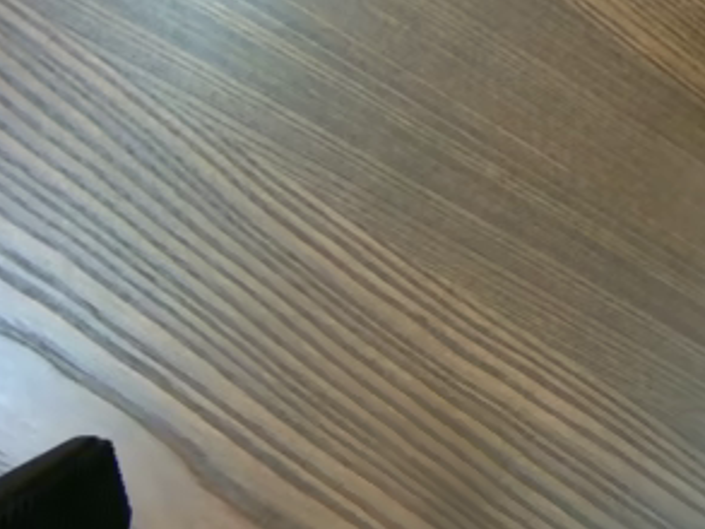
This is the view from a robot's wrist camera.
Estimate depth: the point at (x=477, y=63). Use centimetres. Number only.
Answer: 30
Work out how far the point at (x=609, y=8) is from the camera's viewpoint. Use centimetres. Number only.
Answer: 29
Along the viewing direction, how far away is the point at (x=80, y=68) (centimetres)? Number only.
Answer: 31
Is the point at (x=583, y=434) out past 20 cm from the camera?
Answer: Yes
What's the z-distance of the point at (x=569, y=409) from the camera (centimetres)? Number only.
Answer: 32
